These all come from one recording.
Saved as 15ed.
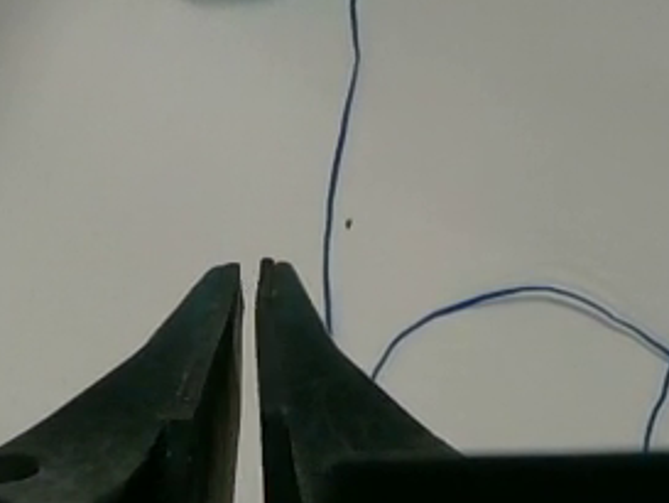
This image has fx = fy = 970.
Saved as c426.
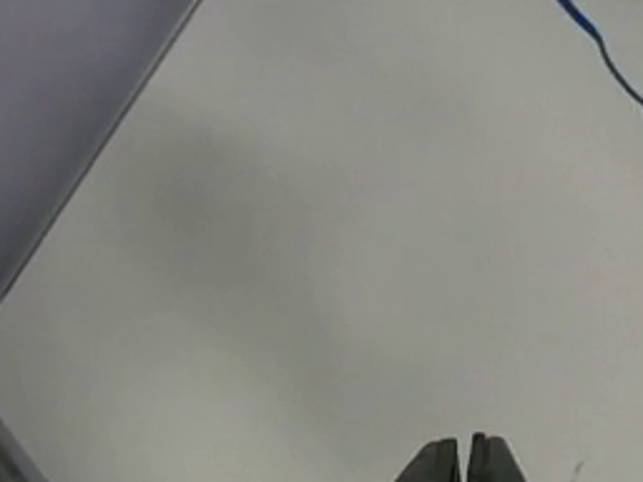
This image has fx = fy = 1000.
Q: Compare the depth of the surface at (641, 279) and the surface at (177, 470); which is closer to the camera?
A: surface at (641, 279)
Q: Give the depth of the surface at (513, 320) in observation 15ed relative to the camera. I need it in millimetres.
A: 397
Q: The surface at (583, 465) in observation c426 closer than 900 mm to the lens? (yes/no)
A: Yes
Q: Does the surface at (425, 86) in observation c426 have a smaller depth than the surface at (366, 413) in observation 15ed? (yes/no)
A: No
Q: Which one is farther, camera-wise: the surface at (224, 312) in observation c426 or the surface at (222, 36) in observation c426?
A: surface at (222, 36) in observation c426
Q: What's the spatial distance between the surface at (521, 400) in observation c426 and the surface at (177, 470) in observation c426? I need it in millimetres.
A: 207
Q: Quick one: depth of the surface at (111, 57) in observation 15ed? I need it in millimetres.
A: 536
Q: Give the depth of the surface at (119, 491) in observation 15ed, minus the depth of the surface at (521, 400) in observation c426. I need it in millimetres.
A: -351
